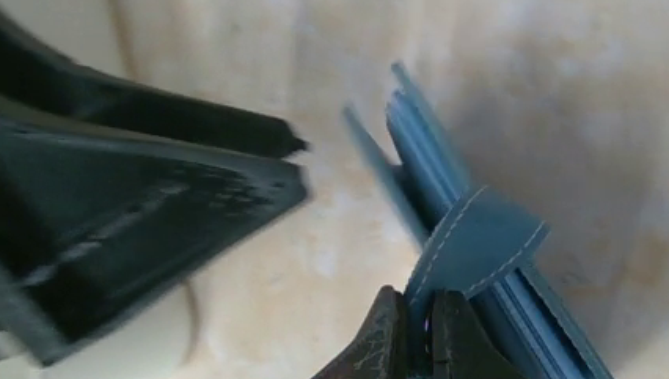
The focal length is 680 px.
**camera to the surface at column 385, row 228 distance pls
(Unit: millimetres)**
That's 269 millimetres.

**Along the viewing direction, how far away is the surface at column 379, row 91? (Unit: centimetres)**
Maybe 26.9 centimetres.

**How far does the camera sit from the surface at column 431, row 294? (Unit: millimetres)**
141 millimetres from the camera.

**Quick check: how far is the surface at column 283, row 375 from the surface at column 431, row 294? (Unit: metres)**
That's roughly 0.187 metres.

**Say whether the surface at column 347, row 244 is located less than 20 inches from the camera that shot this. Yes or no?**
yes

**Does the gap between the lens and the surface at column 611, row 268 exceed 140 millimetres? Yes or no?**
yes

